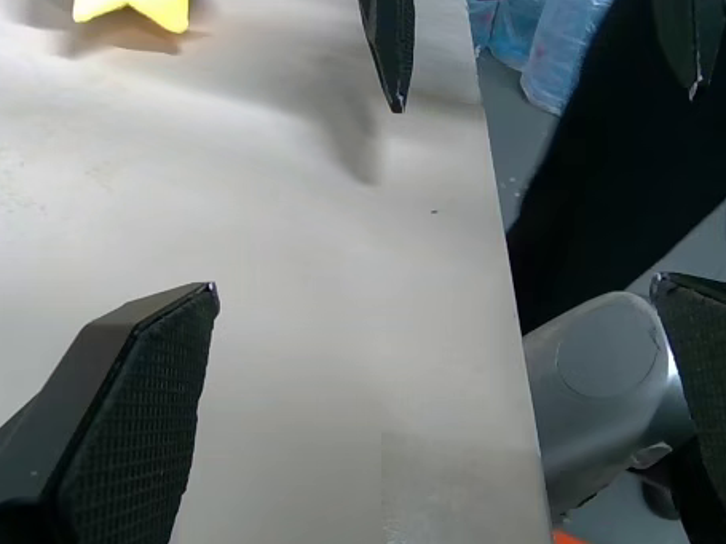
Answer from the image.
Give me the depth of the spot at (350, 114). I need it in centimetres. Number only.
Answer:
20.1
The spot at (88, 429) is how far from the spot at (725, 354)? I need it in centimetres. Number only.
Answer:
7.7
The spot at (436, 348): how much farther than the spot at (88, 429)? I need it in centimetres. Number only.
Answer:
7.5
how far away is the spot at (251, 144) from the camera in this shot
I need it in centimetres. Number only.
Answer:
18.4
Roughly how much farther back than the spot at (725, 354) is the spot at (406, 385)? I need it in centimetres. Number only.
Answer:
4.9
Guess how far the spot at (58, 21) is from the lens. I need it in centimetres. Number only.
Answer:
22.3
